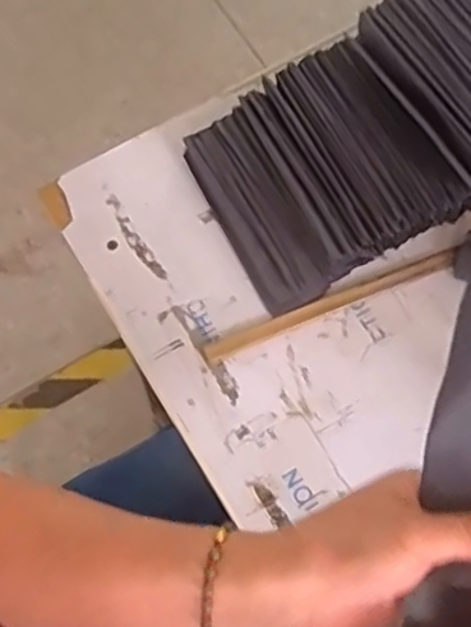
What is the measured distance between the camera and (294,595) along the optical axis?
35.5cm

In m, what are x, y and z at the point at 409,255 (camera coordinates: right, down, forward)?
(0.131, -0.043, 0.583)

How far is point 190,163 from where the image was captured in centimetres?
60.4

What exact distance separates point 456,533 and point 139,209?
0.35 metres

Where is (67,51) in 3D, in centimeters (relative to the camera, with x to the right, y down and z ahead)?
(-37.2, -57.6, 173.8)

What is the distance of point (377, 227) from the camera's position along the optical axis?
0.55 m

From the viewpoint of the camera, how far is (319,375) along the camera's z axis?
1.818 ft

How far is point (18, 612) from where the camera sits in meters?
0.37

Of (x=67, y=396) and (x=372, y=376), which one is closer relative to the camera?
(x=372, y=376)

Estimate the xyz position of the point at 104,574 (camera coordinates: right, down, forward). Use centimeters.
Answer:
(-6.5, 12.9, 37.2)

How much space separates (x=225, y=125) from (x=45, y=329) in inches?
33.74

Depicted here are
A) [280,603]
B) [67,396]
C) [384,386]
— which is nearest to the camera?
[280,603]

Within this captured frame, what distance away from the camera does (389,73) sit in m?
0.56

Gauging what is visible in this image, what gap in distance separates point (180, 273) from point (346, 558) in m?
0.29

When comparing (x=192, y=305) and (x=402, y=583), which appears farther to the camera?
(x=192, y=305)

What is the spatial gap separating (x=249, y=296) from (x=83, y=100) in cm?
128.8

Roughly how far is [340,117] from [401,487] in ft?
1.00

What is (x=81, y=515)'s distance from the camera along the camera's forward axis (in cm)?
39.6

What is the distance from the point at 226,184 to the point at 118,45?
126.3 centimetres

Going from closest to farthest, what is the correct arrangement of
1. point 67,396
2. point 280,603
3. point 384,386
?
point 280,603
point 384,386
point 67,396

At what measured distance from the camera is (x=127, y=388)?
1.34 metres

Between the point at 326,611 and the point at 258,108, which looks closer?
the point at 326,611

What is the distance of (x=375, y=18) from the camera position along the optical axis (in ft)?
1.81
